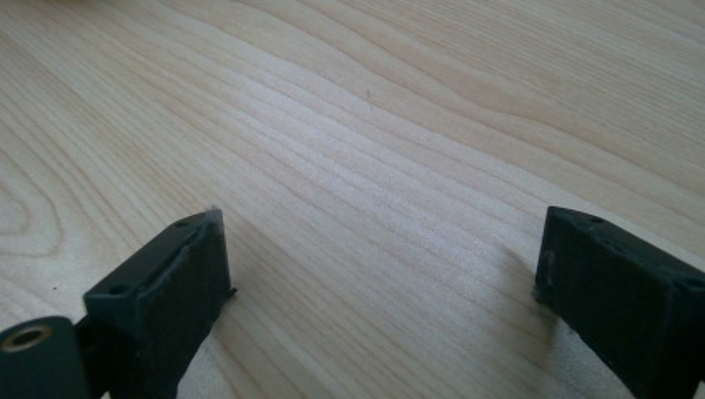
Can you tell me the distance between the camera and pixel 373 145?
0.409ft

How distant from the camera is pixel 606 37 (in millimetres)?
152

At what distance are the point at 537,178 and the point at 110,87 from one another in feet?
0.521

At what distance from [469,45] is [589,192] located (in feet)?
0.244

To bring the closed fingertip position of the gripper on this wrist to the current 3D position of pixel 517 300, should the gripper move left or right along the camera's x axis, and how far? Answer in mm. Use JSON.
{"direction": "right", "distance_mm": 37}

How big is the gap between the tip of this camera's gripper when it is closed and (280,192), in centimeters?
3.3

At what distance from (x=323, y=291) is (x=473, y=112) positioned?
84 millimetres

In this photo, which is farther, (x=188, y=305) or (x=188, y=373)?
(x=188, y=373)

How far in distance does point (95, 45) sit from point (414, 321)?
6.45 inches

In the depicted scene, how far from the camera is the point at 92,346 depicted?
0.054m

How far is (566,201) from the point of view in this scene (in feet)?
0.376

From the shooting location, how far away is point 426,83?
13.8 cm

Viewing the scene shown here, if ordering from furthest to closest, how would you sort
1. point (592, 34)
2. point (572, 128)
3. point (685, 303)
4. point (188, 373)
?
point (592, 34) > point (572, 128) > point (188, 373) > point (685, 303)

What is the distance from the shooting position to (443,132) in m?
0.127

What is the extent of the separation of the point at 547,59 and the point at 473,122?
0.049 m

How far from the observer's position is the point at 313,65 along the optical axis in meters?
0.143

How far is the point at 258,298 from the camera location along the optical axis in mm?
100

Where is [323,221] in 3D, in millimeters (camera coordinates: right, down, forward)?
(-9, 7, 111)

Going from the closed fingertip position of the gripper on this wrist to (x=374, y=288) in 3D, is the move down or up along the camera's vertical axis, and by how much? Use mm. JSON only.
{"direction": "down", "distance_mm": 19}

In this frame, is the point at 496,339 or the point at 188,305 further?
the point at 496,339

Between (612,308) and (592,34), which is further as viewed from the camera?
(592,34)

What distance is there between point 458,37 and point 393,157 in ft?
0.223

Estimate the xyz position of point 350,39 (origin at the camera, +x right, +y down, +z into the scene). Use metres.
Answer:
(-0.001, -0.067, 0.150)

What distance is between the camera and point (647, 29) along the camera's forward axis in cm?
15.4

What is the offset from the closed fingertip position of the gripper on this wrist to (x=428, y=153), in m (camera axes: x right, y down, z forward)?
(0.017, -0.022, 0.011)

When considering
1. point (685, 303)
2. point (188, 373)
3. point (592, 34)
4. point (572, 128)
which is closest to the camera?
point (685, 303)

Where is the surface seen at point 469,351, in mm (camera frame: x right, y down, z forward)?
(31, 40, 94)
